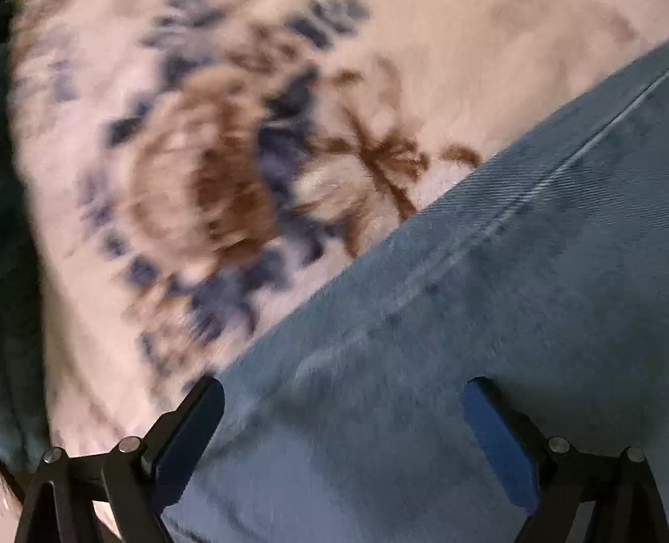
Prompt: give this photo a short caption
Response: gripper over blue fabric and floral blanket

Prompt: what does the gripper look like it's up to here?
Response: it seems to be getting ready to grab or move the blue fabric.

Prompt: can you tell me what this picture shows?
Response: two dark gripper fingers with blue pads are held open over a piece of blue fabric with a stitched seam, lying next to a soft cream cloth with a brown and purple-blue flower print.

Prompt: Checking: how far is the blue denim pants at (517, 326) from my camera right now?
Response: 11.4 cm

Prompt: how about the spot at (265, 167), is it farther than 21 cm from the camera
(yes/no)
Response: no

